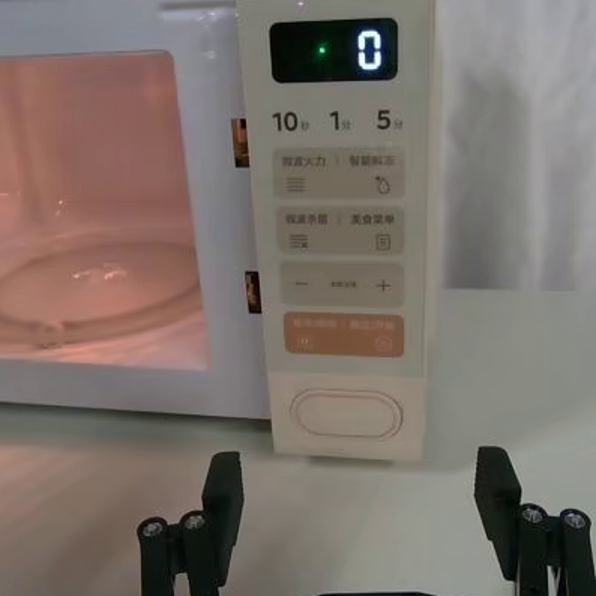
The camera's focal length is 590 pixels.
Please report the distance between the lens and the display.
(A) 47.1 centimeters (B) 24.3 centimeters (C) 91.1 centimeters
(B)
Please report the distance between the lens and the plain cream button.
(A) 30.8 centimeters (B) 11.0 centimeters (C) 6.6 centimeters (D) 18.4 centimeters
(A)
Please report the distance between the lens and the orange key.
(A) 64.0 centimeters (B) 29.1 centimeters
(B)
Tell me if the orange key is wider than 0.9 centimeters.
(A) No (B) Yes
(B)
